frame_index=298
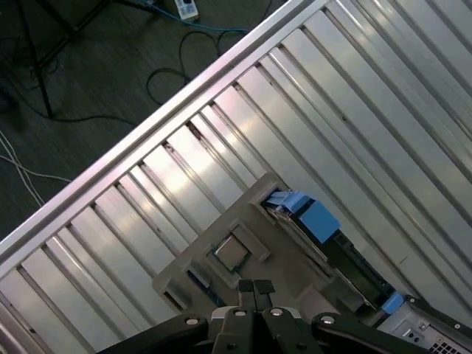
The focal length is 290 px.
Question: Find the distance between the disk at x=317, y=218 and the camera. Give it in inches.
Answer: 8.6

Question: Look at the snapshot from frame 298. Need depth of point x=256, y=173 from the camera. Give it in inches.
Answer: 14.9

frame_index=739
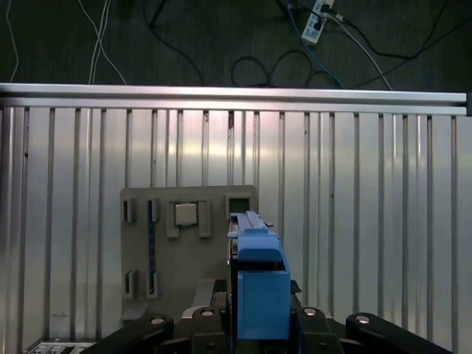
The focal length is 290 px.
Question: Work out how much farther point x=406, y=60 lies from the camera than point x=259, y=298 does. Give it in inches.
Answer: 48.7

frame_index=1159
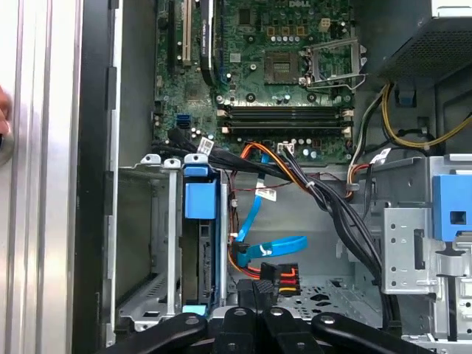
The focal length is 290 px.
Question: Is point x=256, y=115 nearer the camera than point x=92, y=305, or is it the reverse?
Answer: point x=92, y=305

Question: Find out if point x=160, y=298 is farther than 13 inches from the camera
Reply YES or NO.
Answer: NO

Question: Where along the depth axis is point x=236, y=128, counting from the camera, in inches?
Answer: 13.0

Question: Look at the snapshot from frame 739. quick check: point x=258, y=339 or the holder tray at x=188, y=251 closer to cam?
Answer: point x=258, y=339

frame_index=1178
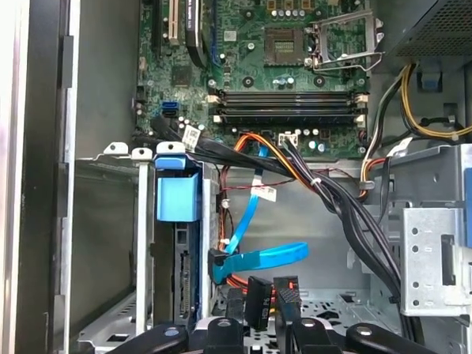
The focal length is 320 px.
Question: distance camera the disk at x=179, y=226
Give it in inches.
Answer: 7.5

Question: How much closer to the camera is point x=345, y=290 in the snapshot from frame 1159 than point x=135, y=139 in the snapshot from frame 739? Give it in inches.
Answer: 4.6

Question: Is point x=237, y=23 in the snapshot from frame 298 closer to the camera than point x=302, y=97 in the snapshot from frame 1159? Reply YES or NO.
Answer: NO

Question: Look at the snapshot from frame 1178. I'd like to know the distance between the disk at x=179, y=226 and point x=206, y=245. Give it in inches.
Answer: 0.8

